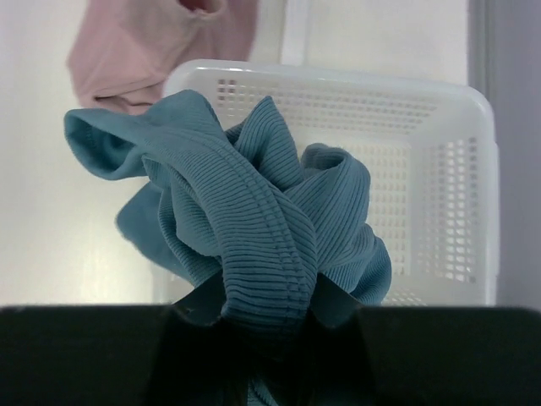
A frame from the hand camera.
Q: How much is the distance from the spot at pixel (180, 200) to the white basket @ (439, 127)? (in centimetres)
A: The distance is about 36.4 cm.
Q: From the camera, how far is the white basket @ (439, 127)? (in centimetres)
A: The depth is 39.6 cm.
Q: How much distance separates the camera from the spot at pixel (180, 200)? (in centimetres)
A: The depth is 13.9 cm.
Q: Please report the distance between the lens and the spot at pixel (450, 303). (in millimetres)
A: The spot at pixel (450, 303) sits about 370 mm away.
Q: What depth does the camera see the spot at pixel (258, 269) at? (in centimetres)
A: About 8.6 cm from the camera.
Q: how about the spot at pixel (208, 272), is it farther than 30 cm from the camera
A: nope
